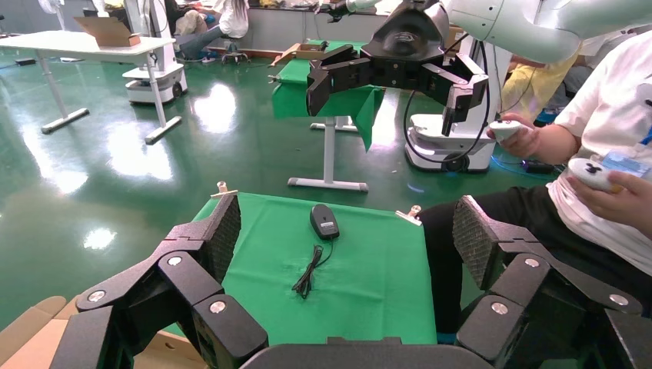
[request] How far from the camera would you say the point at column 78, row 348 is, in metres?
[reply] 0.076
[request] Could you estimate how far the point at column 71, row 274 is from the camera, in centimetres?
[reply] 186.4
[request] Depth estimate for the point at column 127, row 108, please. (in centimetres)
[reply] 388.4
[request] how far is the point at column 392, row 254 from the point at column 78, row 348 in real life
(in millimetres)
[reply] 720
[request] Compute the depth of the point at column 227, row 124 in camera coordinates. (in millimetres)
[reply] 3554
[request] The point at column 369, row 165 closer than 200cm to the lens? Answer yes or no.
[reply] No.
